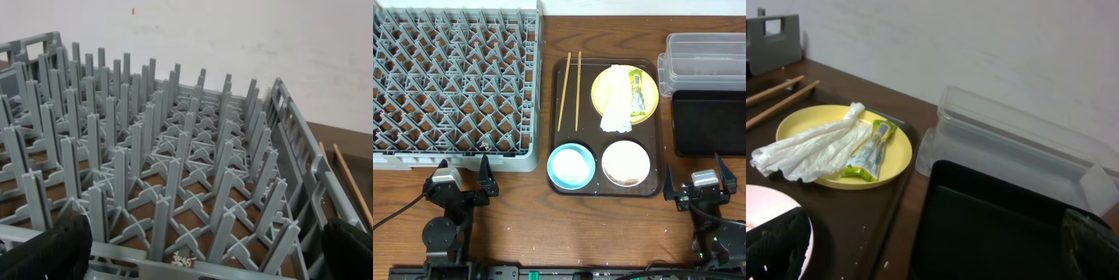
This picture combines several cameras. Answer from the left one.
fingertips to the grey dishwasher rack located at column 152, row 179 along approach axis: 21.1cm.
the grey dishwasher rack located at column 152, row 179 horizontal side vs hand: Left.
